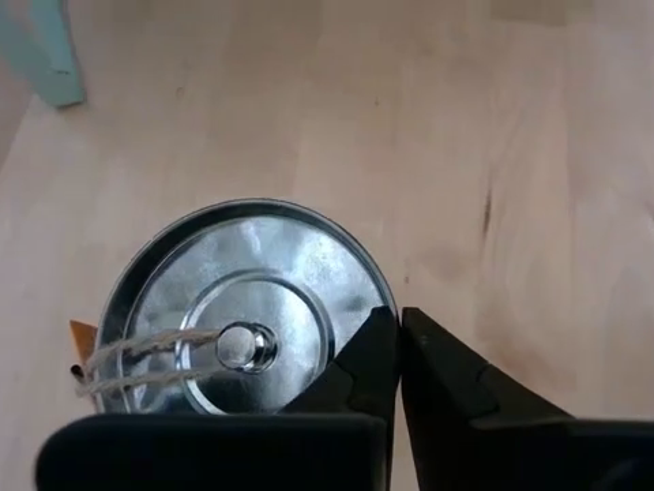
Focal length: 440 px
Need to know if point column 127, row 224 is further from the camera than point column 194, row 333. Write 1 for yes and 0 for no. 1
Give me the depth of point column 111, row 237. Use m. 0.212 m
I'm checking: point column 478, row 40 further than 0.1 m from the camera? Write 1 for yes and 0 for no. 1
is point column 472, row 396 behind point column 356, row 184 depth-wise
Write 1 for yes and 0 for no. 0
